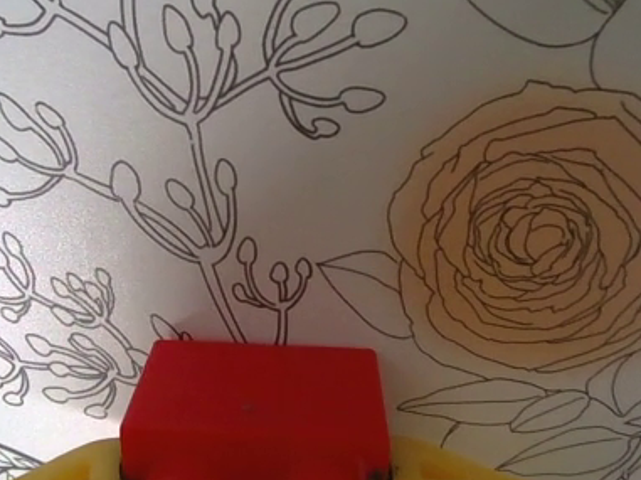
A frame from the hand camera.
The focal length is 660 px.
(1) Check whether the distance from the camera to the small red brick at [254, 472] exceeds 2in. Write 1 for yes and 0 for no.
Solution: 1
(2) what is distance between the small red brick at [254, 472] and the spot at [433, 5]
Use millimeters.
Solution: Roughly 58mm.
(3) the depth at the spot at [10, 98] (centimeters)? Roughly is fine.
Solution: The depth is 8cm.
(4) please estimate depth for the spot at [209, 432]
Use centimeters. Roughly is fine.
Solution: 8cm or so.
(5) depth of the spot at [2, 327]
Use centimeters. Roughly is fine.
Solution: I'd say 10cm.
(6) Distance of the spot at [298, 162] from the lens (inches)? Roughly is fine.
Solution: I'd say 3in.
